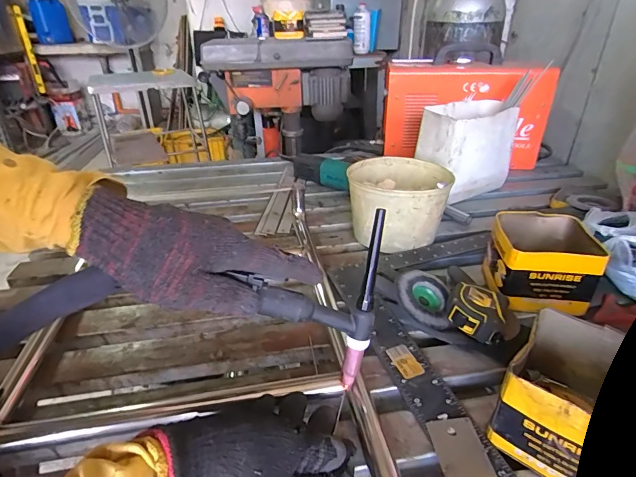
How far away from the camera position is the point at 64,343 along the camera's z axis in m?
0.50

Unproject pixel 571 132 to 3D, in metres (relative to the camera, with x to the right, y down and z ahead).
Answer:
(0.729, -0.305, 1.141)

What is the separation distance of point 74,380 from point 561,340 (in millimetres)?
519

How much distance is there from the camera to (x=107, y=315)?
535mm

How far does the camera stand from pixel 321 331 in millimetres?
495

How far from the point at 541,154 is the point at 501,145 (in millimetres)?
314

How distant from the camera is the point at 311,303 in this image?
1.183 feet

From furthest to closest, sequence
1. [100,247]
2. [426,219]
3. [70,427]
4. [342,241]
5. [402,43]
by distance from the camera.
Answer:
[402,43] > [342,241] > [426,219] > [70,427] > [100,247]

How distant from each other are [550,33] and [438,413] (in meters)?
1.31

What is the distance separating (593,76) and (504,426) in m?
1.11

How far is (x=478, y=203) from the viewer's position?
83.4cm

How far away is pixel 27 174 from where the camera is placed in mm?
287

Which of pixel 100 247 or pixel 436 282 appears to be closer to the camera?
pixel 100 247

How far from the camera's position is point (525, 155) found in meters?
1.00

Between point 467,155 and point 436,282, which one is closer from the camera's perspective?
point 436,282

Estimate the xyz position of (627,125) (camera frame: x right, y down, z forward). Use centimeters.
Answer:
(79.4, -28.9, 101.8)

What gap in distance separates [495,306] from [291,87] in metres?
1.46

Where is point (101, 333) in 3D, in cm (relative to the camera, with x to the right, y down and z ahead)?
(-27.6, 12.0, 50.8)

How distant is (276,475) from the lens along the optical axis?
10.66 inches

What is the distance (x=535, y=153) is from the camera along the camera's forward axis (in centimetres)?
100.0

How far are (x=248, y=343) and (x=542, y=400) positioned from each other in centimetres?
31.1

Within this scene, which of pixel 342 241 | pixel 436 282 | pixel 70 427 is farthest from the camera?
pixel 342 241

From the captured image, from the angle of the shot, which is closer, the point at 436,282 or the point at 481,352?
the point at 481,352
